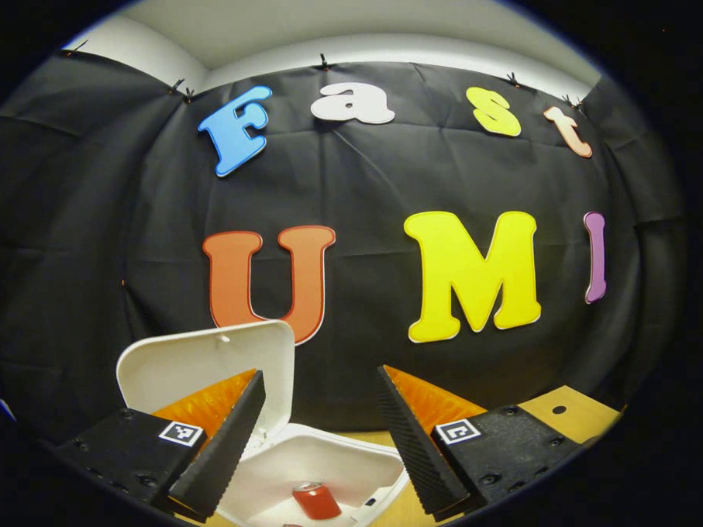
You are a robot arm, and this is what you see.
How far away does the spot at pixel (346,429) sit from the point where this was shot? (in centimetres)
Roughly 47.7 centimetres.

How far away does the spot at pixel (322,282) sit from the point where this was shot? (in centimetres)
Roughly 49.3 centimetres.

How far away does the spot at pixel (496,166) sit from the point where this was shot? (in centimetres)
Roughly 52.3 centimetres.

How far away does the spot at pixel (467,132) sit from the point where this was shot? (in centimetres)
Roughly 54.0 centimetres.

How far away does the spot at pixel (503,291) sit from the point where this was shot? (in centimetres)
Roughly 47.2 centimetres.

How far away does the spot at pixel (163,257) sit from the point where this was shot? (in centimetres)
Roughly 47.6 centimetres.

